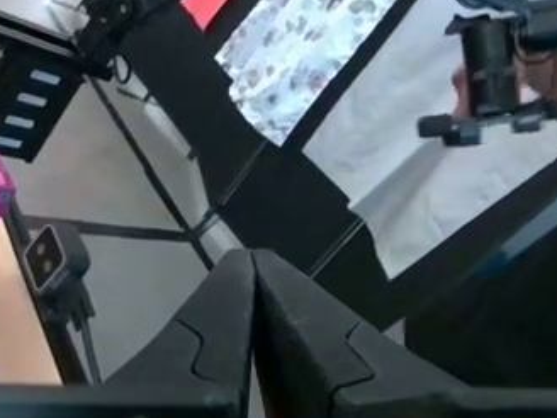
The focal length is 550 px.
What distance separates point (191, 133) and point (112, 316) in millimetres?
1228

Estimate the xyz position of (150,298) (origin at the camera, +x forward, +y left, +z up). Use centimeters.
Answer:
(192.6, 45.8, -31.5)

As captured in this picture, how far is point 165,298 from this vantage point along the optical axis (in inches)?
78.00

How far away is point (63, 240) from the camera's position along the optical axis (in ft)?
1.412

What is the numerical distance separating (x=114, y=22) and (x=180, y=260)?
4.959ft

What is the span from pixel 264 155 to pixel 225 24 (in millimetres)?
776

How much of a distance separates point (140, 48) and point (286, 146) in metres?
1.396

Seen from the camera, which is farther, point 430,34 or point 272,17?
point 272,17

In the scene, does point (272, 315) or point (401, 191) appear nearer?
point (272, 315)

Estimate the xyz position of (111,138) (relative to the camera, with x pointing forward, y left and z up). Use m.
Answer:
(2.595, 0.818, 0.343)

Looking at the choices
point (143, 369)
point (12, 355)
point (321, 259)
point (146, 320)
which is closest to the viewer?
point (143, 369)

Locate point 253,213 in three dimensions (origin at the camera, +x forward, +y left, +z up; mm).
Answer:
(2360, 113, -16)

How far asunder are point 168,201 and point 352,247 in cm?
92.9

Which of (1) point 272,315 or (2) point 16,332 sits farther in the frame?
(2) point 16,332

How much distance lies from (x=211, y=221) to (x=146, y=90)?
100.9 centimetres

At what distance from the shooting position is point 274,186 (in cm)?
229.5

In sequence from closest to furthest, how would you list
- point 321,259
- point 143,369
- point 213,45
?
point 143,369
point 321,259
point 213,45

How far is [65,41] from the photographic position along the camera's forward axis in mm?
807

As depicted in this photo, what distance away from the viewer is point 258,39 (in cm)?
243.8

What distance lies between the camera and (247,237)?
237.9 cm

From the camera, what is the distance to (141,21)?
809 mm

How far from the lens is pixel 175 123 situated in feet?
9.261

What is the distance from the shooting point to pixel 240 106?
2.446 m
